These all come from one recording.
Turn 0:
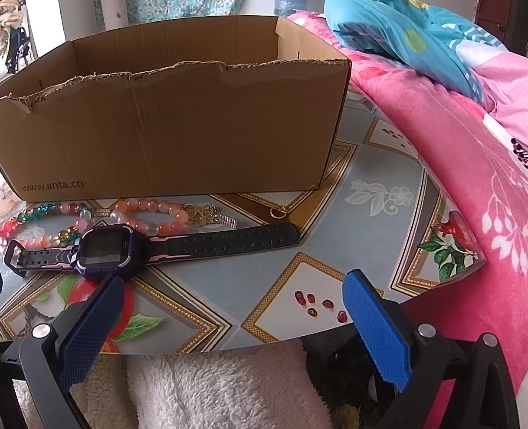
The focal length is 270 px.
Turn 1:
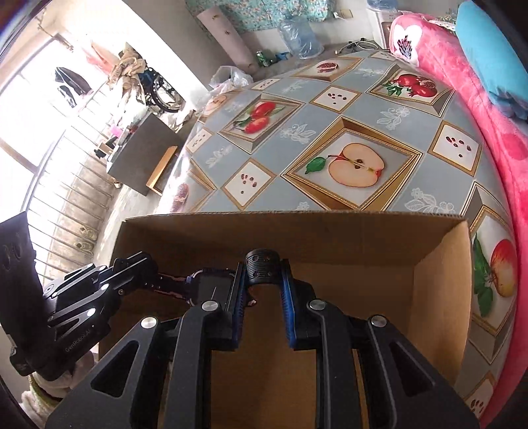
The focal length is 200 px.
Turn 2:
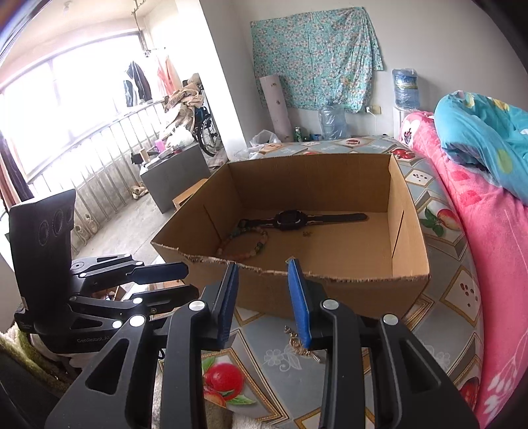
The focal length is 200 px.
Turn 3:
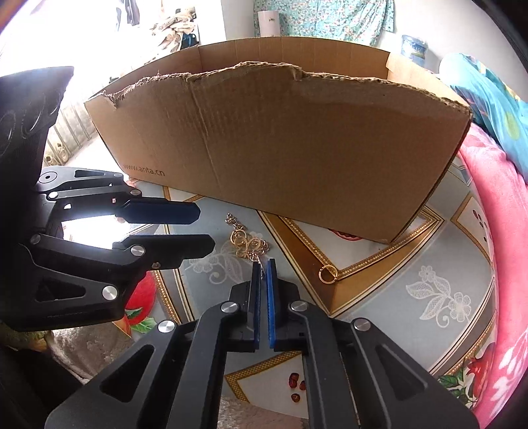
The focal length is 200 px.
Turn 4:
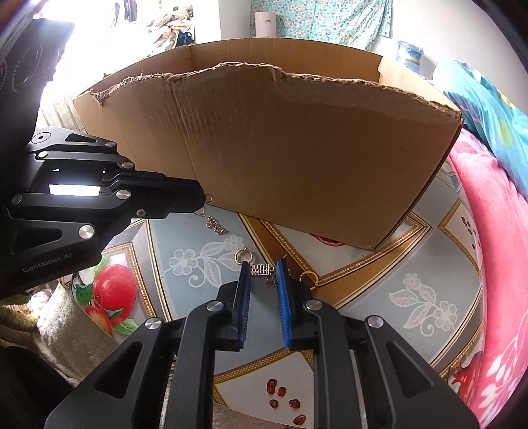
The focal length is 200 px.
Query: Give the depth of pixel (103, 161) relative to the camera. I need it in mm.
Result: 86
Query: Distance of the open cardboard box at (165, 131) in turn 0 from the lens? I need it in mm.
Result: 163
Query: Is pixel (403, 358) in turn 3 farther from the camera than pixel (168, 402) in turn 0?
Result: No.
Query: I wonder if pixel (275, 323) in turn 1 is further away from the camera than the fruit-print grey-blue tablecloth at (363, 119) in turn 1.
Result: No.
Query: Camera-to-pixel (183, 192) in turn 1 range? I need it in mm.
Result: 354
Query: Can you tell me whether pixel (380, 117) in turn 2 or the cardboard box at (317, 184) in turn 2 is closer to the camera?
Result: cardboard box at (317, 184) in turn 2
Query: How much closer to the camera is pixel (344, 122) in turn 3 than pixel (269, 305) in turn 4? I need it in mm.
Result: 41
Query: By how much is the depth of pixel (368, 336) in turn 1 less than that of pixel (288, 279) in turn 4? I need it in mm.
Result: 39
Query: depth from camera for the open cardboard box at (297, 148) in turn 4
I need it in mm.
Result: 92
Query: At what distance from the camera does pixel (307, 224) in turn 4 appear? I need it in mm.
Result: 139
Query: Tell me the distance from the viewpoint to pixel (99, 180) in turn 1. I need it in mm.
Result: 1812
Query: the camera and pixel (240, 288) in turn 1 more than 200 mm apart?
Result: No.
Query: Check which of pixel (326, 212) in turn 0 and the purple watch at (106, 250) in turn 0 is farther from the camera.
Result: pixel (326, 212) in turn 0
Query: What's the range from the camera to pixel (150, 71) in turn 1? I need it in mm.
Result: 1368
